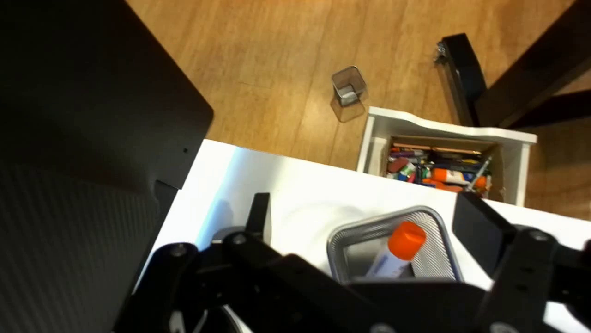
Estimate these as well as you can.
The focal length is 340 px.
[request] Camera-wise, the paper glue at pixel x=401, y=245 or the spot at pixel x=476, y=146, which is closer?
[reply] paper glue at pixel x=401, y=245
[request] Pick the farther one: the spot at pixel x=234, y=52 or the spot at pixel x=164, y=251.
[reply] spot at pixel x=234, y=52
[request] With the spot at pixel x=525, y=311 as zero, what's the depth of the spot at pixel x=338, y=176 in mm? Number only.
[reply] 328
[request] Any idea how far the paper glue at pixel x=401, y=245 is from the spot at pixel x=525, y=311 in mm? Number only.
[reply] 225
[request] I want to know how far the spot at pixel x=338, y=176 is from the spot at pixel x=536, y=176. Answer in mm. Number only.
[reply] 1031
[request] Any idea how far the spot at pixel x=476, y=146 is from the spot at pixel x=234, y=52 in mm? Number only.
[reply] 954
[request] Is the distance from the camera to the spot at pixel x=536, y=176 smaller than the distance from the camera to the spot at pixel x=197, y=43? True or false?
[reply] true
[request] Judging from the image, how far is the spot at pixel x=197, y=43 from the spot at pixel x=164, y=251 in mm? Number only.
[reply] 1386
